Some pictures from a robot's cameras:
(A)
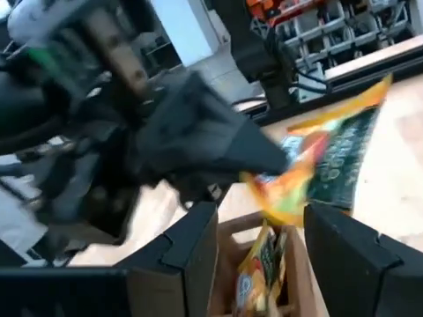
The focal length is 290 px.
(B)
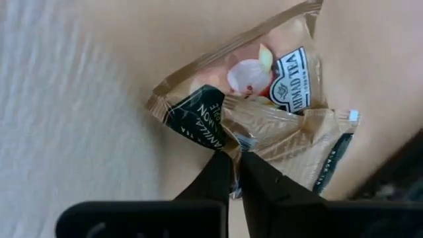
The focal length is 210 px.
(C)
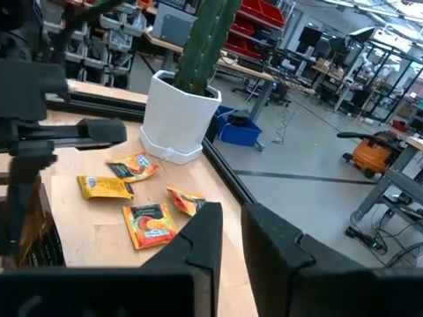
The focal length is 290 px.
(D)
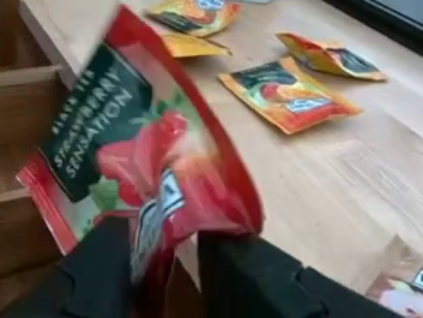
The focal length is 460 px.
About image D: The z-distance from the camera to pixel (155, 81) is 4.2 inches.
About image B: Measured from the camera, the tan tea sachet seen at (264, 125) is 3.7 inches away.
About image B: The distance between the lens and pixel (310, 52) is 3.6 inches.
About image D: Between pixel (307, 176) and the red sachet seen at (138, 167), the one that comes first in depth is the red sachet seen at (138, 167).
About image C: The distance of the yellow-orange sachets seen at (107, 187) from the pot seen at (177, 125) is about 6.8 inches.
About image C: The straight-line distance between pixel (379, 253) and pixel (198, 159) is 86.4 inches.
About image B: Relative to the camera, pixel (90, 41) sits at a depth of 3.1 inches.
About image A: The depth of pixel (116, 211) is 6.4 inches.
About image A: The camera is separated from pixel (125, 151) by 6.6 inches.
